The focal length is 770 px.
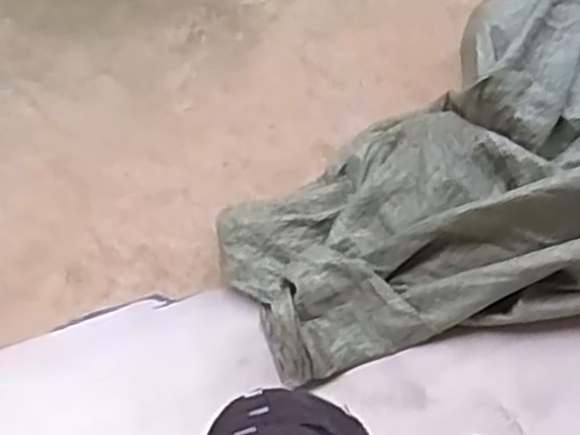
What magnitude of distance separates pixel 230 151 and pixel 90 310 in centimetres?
28.9

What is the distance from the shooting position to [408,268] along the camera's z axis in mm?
898

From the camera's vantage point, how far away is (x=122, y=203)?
1.082 meters

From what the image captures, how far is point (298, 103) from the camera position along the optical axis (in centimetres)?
116.7

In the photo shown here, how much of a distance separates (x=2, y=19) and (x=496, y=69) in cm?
83.5

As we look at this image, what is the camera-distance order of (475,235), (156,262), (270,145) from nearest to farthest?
1. (475,235)
2. (156,262)
3. (270,145)

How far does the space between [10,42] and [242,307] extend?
24.93 inches

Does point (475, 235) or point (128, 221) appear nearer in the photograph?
point (475, 235)

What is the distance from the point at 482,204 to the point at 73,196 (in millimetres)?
550

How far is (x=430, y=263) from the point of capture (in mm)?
890

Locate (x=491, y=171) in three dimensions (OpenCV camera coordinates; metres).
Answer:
(0.230, -0.054, 0.864)

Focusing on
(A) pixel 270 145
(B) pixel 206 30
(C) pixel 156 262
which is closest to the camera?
(C) pixel 156 262

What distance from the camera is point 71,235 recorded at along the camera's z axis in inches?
41.74

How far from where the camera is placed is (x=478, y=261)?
86.9 centimetres

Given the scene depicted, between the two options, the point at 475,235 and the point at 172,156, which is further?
the point at 172,156

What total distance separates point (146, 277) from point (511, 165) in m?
0.464

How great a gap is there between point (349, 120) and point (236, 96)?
175mm

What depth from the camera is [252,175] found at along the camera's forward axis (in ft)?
3.544

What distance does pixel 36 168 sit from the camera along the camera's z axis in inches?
44.81

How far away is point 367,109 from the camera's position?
113.6 centimetres

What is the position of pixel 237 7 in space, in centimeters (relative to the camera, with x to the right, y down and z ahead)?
(-7.4, -33.1, 130.7)

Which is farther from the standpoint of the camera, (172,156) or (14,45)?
(14,45)

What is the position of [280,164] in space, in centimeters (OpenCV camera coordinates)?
(-0.7, -7.1, 108.8)
